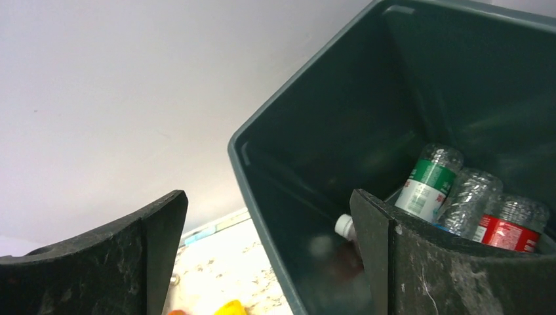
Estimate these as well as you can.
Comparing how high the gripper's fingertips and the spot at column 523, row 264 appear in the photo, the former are higher.
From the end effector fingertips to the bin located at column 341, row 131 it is 284 millimetres.
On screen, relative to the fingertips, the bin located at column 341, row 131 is higher.
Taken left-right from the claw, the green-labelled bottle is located 248 millimetres to the right.
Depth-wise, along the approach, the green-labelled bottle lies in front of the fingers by 179 millimetres.
